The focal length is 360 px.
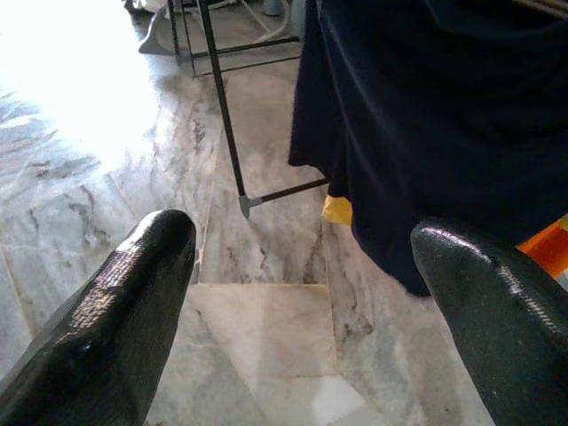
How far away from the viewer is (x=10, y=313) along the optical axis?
0.789 m

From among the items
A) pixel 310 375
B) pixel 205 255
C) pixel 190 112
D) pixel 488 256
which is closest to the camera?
pixel 488 256

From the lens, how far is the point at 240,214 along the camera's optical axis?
0.982 meters

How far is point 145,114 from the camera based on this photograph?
1214 millimetres

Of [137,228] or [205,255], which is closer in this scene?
[137,228]

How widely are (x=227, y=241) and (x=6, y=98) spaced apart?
98.4 centimetres

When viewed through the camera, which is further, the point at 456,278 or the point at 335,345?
the point at 335,345

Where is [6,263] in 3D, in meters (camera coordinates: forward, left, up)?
(0.860, 0.679, -0.114)

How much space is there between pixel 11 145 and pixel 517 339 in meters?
1.384

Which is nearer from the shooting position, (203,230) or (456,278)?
(456,278)

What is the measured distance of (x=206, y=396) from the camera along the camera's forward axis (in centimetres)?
71.4

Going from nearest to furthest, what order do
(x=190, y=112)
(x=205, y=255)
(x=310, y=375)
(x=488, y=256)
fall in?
(x=488, y=256)
(x=310, y=375)
(x=205, y=255)
(x=190, y=112)

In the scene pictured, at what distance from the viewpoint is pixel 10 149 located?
1086mm

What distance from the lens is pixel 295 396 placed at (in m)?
0.725

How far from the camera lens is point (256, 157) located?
1.119 metres

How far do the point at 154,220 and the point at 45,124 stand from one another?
1.346 m

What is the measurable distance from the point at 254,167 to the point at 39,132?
0.697m

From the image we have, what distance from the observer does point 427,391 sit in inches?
29.20

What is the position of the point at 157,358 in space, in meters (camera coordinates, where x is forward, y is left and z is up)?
(0.076, 0.028, -0.030)

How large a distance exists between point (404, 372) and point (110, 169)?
3.076ft

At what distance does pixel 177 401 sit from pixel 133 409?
74.1 cm

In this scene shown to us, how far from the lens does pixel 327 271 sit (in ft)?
2.930

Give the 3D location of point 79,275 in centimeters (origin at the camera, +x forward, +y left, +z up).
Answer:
(85.1, 50.0, -14.3)
